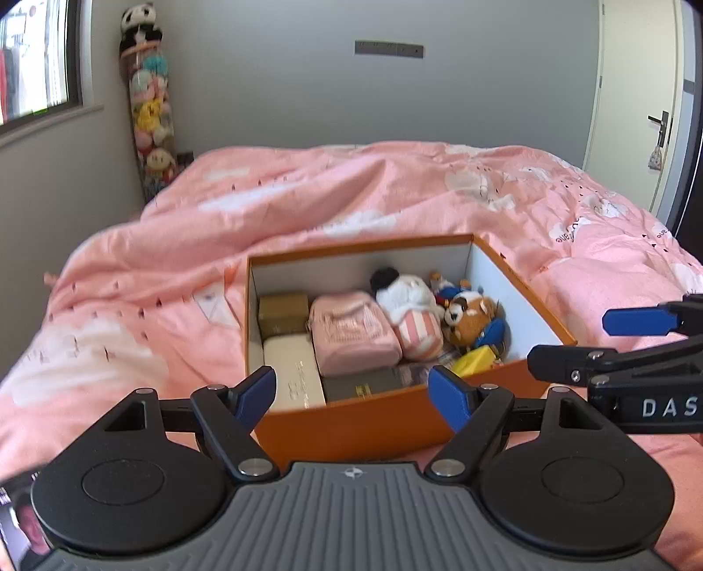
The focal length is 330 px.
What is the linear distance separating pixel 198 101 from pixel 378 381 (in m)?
2.086

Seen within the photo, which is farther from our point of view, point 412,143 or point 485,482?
point 412,143

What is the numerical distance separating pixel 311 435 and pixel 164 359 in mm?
211

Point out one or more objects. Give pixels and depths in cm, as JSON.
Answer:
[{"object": "brown plush", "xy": [470, 319], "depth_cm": 36.6}, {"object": "white plush", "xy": [407, 305], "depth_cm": 37.2}, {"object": "pink bed", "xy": [395, 193], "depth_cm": 61.1}, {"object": "pink pouch", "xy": [351, 335], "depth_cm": 34.6}, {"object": "orange box", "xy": [397, 418], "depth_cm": 23.9}]

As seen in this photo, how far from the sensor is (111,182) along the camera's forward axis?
1392mm

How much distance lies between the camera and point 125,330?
323mm

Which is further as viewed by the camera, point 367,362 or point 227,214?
point 227,214

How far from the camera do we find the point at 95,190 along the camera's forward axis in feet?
4.113

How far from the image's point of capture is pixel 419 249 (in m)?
0.410

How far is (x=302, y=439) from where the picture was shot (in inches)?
9.01

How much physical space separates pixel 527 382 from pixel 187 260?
1.667 ft

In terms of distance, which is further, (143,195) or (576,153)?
(576,153)

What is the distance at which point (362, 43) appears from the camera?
1545mm

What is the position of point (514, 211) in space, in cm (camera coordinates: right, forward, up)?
(38.3, 69.1, 19.6)

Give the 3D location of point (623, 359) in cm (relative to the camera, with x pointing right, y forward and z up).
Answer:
(10.9, 9.6, -2.6)

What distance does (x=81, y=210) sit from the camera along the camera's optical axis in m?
1.159

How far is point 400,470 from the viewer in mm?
61

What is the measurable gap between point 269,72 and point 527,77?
1711 mm
